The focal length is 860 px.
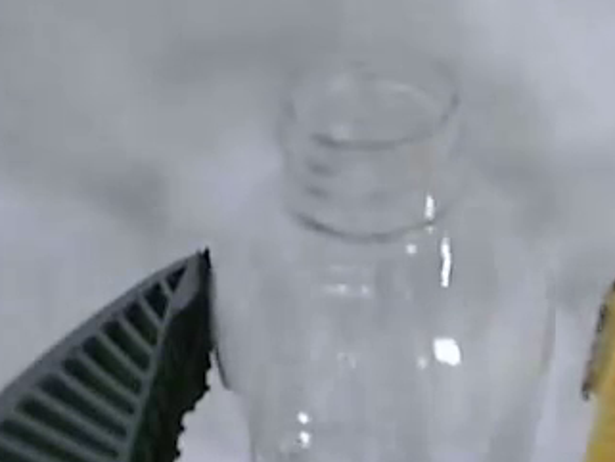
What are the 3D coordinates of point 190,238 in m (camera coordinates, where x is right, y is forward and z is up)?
(-0.019, 0.138, -0.001)

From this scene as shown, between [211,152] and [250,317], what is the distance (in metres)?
0.027

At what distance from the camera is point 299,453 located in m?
0.146

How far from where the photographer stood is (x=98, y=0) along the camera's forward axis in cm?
11.2

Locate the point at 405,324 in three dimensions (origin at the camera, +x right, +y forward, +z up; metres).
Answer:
(0.015, 0.139, -0.015)

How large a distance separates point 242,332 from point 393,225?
1.18 inches

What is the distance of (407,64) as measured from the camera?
0.120 m

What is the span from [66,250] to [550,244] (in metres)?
0.078

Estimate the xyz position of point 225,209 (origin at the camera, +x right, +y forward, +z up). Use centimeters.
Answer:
(-1.3, 13.3, 0.3)

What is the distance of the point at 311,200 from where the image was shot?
12.9cm

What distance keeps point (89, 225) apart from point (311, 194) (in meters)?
0.037

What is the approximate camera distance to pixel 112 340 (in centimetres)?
11.2

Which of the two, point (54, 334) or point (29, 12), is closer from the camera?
point (29, 12)

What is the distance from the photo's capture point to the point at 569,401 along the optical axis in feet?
0.527

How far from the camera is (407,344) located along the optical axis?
0.461ft

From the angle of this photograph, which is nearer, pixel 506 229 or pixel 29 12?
pixel 29 12

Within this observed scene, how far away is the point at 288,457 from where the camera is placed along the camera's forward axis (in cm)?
14.6

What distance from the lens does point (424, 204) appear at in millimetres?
130

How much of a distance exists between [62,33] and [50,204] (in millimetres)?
31

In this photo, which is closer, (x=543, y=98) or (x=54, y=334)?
(x=543, y=98)

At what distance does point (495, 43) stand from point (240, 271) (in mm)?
51
